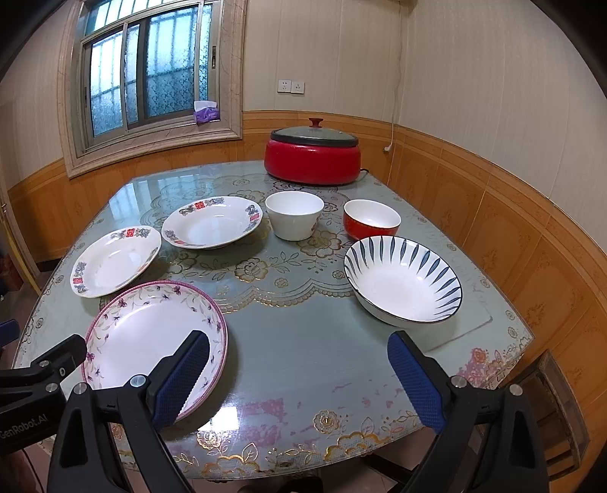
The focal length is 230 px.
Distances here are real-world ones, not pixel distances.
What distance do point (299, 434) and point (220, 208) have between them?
0.44 metres

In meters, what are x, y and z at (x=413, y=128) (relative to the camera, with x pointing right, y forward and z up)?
(0.792, 1.267, 0.934)

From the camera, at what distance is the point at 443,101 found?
933 mm

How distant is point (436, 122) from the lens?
105.6 cm

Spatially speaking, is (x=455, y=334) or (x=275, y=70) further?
(x=275, y=70)

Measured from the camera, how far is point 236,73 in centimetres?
99.8

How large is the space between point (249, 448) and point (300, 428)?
5.5cm

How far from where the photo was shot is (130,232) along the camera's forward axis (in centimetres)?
37.7

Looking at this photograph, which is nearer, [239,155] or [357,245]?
[357,245]

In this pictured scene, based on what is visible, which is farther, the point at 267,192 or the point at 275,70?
the point at 275,70

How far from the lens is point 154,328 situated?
0.25 meters

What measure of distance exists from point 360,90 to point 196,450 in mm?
1813

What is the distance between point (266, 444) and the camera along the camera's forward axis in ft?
0.56

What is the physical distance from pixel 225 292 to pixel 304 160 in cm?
45.0

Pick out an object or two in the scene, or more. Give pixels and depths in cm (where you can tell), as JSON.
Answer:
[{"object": "glass-topped table", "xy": [296, 341]}, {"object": "red electric pot", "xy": [313, 156], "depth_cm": 59.4}, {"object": "wooden crate", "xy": [557, 401]}, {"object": "wide blue-striped bowl", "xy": [404, 280], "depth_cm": 34.2}, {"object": "white bowl", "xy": [293, 215], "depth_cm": 37.6}, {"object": "red bowl", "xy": [372, 220]}]

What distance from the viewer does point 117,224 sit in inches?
18.28

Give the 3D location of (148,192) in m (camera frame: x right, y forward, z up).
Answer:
(-0.488, 0.616, 0.233)

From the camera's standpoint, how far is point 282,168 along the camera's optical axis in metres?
0.64
